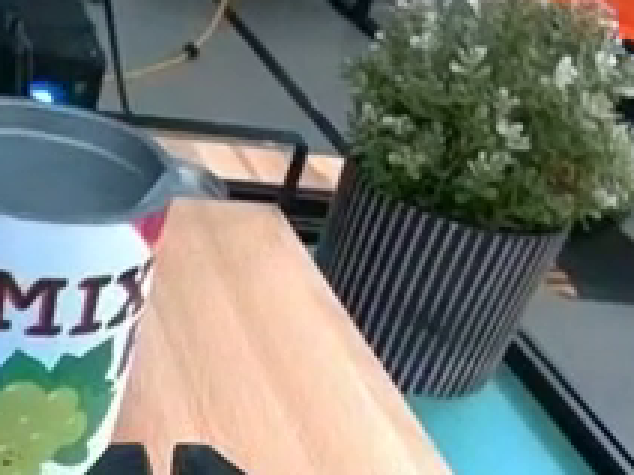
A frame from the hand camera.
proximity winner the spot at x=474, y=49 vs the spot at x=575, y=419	the spot at x=474, y=49
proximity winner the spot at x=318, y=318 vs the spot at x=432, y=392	the spot at x=318, y=318
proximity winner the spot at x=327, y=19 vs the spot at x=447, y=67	the spot at x=447, y=67
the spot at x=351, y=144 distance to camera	57 cm
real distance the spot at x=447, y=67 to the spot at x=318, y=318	22 cm
